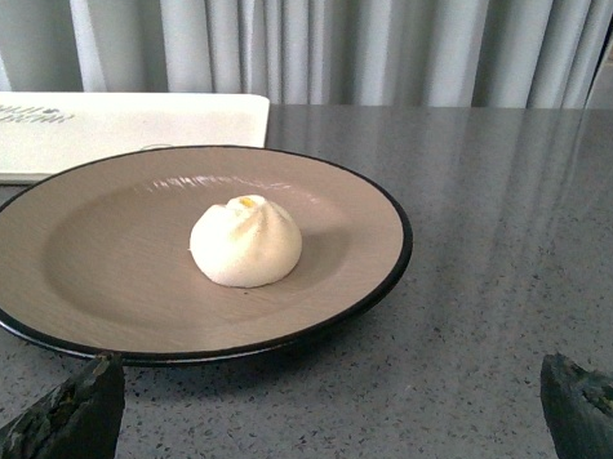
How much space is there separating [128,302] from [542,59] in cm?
63.6

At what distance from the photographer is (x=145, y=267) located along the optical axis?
286 mm

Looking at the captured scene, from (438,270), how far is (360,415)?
0.136 metres

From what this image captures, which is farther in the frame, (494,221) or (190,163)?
(494,221)

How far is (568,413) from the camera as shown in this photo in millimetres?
91

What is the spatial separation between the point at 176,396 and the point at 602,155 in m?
0.507

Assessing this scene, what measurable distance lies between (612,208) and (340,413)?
0.319 metres

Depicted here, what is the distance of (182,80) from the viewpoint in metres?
0.673

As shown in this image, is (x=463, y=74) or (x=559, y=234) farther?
(x=463, y=74)

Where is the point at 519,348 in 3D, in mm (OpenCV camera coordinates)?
(106, 60, 260)

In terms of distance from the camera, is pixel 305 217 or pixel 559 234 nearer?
pixel 305 217

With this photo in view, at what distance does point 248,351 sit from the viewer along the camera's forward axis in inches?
7.32

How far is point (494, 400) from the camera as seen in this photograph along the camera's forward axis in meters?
0.226

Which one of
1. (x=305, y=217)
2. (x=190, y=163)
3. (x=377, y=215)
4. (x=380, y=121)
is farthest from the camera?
(x=380, y=121)

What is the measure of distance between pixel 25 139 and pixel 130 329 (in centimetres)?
41.5

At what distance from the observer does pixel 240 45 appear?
2.157ft

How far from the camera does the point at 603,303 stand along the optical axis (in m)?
0.300

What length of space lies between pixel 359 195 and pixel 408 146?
264mm

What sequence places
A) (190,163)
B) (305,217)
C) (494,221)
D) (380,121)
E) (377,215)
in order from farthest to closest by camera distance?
(380,121)
(494,221)
(190,163)
(305,217)
(377,215)

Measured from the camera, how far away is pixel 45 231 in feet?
0.902

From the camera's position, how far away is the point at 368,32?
0.650 m

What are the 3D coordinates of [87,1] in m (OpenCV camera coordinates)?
(-0.264, -0.274, 0.613)

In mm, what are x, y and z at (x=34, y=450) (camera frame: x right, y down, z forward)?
(-38, 31, 69)
